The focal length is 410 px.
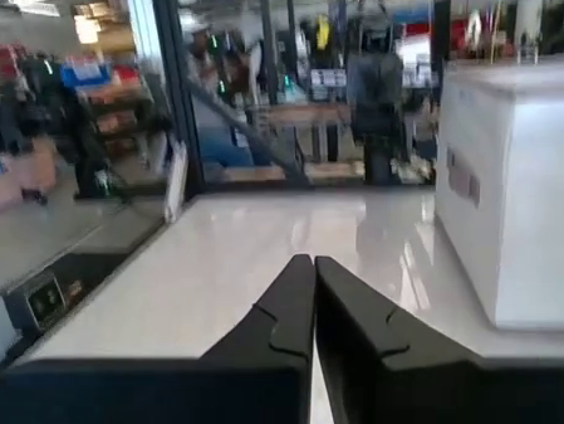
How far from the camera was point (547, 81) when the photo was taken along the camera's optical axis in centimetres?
52.6

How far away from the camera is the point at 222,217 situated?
705mm

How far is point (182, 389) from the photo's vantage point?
34 millimetres

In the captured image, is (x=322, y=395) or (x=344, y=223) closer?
(x=322, y=395)

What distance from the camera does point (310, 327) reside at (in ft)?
0.226

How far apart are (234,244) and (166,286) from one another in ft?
0.424

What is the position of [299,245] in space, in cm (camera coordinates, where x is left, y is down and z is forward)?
(-2.4, 4.7, 56.5)

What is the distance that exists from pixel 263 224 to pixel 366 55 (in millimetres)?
295

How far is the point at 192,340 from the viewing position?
388 mm

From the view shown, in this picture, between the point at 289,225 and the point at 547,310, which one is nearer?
the point at 547,310

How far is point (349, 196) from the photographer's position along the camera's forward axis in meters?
0.735

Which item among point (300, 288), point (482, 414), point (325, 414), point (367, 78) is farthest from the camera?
point (367, 78)

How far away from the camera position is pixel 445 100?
1.603 ft

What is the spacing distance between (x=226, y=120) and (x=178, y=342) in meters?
0.552

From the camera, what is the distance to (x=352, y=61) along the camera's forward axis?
22.82 inches

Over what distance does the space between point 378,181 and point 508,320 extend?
43.2cm

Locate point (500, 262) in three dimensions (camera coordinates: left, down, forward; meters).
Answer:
(-0.181, 0.042, 0.337)

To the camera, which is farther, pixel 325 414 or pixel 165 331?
pixel 165 331

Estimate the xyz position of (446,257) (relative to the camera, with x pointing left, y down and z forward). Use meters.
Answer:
(-0.200, 0.055, 0.495)

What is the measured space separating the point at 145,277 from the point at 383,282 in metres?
0.297

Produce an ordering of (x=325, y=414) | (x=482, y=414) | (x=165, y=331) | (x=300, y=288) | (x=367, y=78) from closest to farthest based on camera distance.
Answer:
(x=482, y=414) < (x=300, y=288) < (x=325, y=414) < (x=165, y=331) < (x=367, y=78)

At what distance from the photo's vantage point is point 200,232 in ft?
2.145

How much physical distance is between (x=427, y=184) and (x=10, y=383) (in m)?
0.788
